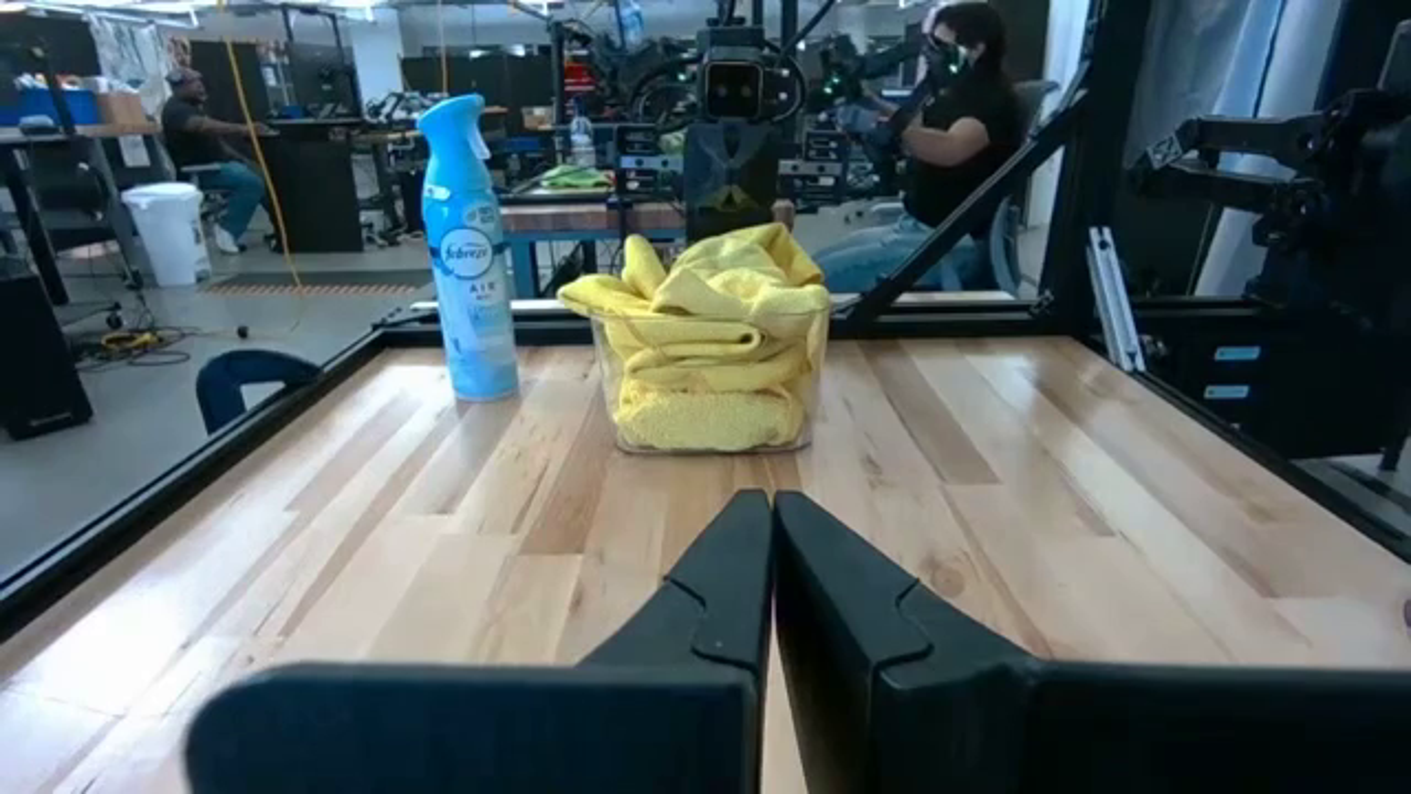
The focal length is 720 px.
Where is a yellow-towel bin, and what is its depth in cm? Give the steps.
Position in the image: (706, 395)
Edge pixels: (598, 351), (827, 332)
Size in pixels = sqrt((827 - 598)**2 + (351 - 332)**2) = 230 px
Real size ~ 16.4 cm
Depth = focal length * real size / size in pixels = 720 * 16.4 / 230 = 51.3 cm
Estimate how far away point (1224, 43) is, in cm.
275.2
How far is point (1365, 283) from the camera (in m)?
0.715
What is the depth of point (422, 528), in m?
0.438
